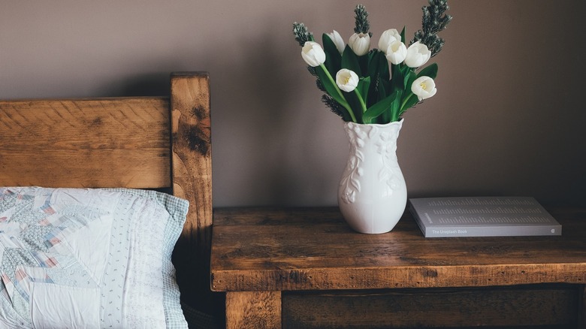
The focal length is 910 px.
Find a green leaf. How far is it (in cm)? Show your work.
Position in the image: (331, 55)
Edge pixels: (324, 33), (335, 74)
Apparent size = sqrt((335 - 324)^2 + (74 - 33)^2) = 42 px
Physical size: about 7.9 cm
Distance from the camera = focal length * physical size / apparent size = 910 * 7.9 / 42 = 171.2 cm
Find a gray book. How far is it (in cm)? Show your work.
Position in the image: (482, 216)
Edge pixels: (412, 213), (560, 225)
Apparent size = sqrt((560 - 412)^2 + (225 - 213)^2) = 148 px
Physical size: about 28.5 cm
Distance from the camera = focal length * physical size / apparent size = 910 * 28.5 / 148 = 175.2 cm
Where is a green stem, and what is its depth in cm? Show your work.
Position in the image: (339, 94)
Edge pixels: (321, 64), (356, 122)
Apparent size = sqrt((356 - 321)^2 + (122 - 64)^2) = 68 px
Physical size: about 12.2 cm
Distance from the camera = focal length * physical size / apparent size = 910 * 12.2 / 68 = 163.3 cm
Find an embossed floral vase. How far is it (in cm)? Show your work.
Position in the image: (373, 178)
Edge pixels: (371, 232), (373, 124)
Apparent size = sqrt((373 - 371)^2 + (232 - 124)^2) = 108 px
Physical size: about 20.0 cm
Distance from the camera = focal length * physical size / apparent size = 910 * 20.0 / 108 = 168.5 cm
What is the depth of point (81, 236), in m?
1.579
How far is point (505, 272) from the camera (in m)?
1.566
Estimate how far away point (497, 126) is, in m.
1.897
